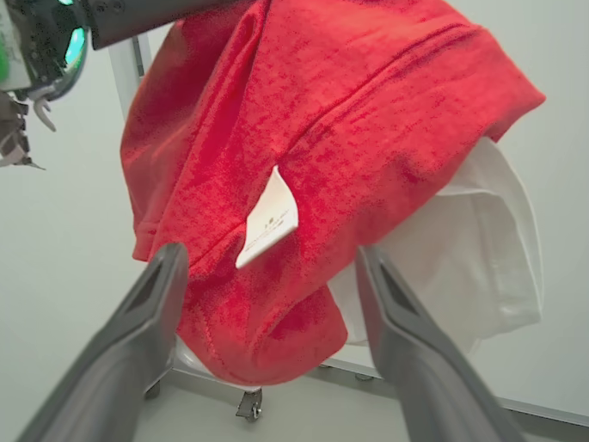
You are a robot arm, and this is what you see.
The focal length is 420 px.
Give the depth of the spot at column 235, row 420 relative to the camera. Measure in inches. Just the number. 34.7
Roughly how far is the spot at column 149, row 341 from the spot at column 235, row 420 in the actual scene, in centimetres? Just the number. 90.6
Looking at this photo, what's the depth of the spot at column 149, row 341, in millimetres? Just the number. 80
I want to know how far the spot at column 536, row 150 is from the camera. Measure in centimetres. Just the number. 62.6
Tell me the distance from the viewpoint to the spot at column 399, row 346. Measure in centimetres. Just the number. 8.3
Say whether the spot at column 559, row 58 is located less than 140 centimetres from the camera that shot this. yes
